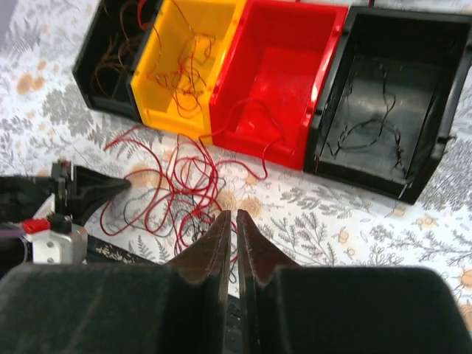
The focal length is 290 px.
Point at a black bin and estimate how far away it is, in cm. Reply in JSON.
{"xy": [379, 136], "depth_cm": 34.0}
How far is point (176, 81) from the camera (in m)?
0.443
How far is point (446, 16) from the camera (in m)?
0.269
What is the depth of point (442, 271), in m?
0.303
